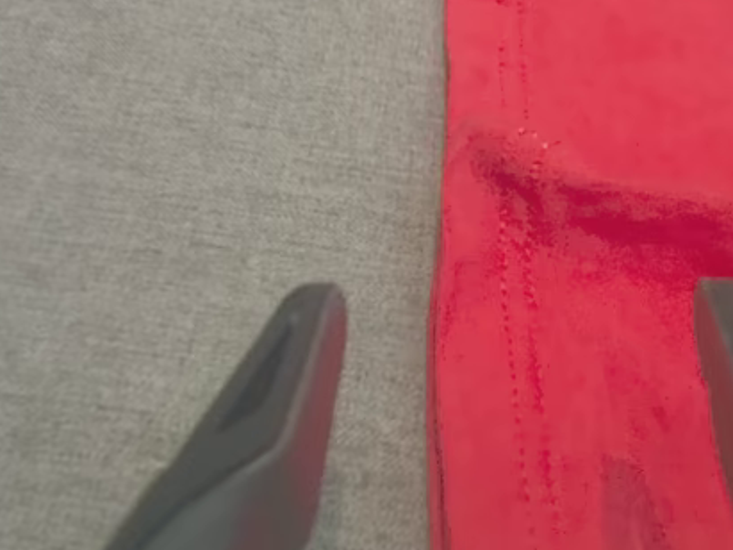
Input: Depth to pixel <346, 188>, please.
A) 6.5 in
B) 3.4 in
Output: A
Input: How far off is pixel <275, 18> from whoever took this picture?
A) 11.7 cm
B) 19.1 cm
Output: B
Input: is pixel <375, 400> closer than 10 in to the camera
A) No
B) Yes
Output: B
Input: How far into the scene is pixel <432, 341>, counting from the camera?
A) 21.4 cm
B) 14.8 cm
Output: B
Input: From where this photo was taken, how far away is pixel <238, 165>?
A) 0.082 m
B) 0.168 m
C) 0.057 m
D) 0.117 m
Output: B
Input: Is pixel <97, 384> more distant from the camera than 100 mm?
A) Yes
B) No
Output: A
